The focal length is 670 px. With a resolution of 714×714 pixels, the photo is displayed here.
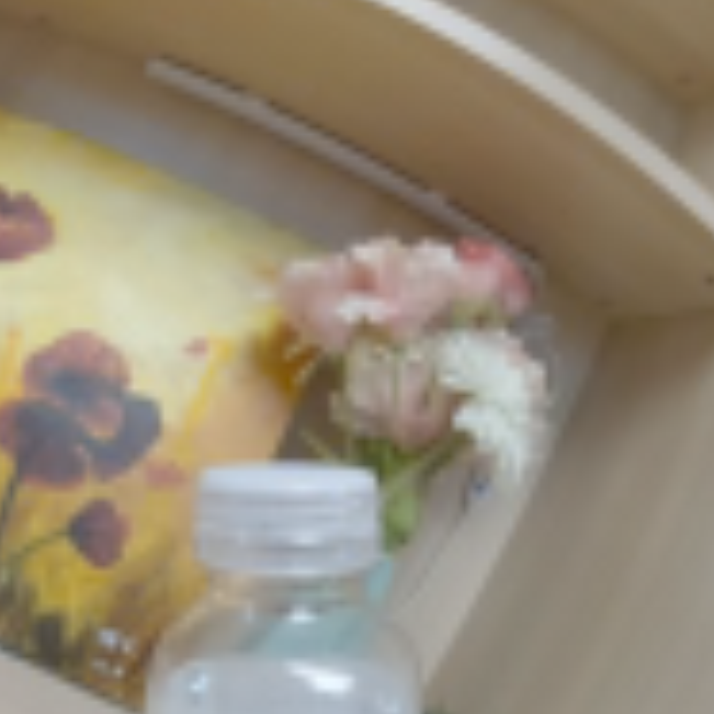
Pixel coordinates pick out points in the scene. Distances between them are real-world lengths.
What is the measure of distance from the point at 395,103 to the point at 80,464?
0.357 meters

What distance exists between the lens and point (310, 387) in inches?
21.47

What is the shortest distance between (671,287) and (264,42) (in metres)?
0.367

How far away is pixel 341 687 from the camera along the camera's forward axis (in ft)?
0.335

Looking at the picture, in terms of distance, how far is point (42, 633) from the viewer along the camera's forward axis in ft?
1.391

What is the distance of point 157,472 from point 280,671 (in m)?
0.402

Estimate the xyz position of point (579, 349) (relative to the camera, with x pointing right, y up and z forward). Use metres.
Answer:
(0.220, 0.015, 0.641)

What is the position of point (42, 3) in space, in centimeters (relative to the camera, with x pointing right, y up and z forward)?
(-26.8, 34.5, 50.7)

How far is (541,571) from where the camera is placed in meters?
0.534

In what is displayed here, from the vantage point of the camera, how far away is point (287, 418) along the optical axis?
1.711ft

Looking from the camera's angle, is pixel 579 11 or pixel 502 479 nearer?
pixel 502 479

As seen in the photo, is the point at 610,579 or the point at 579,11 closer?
the point at 610,579

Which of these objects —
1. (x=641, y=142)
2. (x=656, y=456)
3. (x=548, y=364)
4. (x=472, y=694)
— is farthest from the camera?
(x=548, y=364)

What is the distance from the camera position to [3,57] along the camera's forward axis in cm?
55.4

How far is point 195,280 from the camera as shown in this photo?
0.526 m

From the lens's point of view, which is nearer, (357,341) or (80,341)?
(357,341)

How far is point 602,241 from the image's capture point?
51.5 centimetres

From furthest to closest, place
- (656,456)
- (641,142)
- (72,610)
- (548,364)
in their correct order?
(548,364) > (656,456) > (72,610) > (641,142)

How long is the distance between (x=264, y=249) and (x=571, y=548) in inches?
13.72

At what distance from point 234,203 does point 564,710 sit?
48.9 centimetres

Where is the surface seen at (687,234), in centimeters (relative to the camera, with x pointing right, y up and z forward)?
(23.2, 9.6, 42.7)

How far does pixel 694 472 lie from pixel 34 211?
540 mm

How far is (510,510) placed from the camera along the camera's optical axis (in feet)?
2.037
